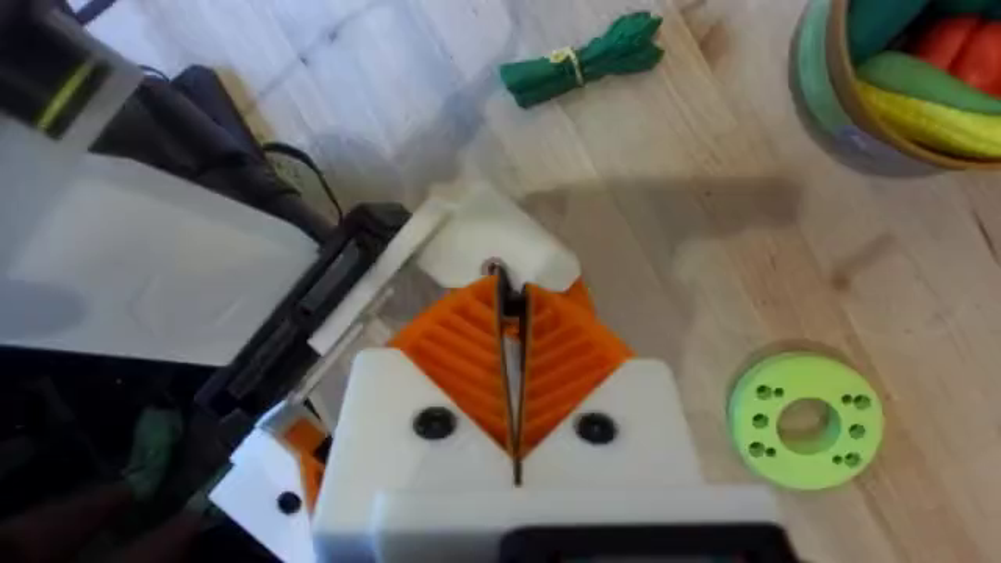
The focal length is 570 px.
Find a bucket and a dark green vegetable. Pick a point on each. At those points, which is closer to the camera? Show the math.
Bucket: pixel (876, 85), depth ≈ 27.8 cm
Dark green vegetable: pixel (587, 61), depth ≈ 34.8 cm
Depths: 27.8 < 34.8
Closer: bucket
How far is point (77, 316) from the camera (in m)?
0.16
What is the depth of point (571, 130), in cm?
37.5
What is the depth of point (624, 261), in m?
0.38
